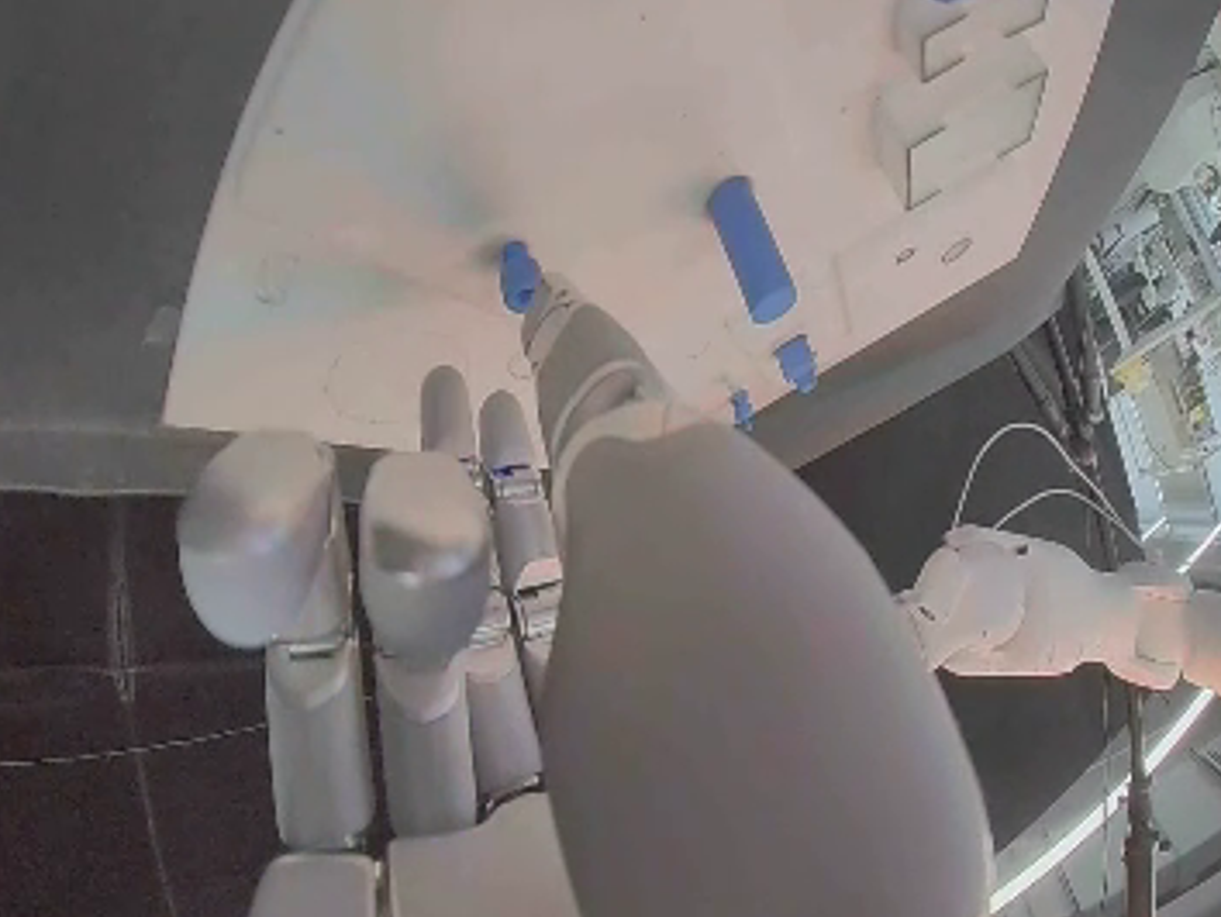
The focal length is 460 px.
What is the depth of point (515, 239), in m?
0.144
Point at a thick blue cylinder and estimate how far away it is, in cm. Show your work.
Pixel: (757, 263)
Edge pixels: (724, 180), (779, 318)
Size in pixels = sqrt((779 - 724)^2 + (318 - 180)^2) = 149 px
Real size ≈ 4.2 cm
Distance = focal length * real size / size in pixels = 460 * 4.2 / 149 = 13.0 cm
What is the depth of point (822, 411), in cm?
51.5
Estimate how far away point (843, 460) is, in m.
0.775
